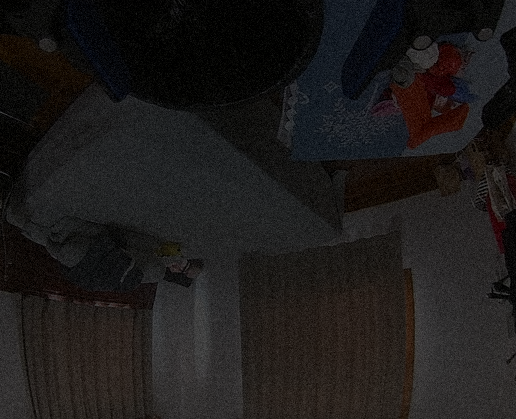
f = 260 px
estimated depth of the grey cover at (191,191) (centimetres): 93
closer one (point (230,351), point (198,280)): point (230,351)
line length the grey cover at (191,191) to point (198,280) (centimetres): 239
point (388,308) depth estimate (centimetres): 191
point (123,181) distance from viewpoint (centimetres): 81
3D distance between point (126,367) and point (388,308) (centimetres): 255
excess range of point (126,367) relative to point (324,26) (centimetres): 182
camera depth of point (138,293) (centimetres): 252
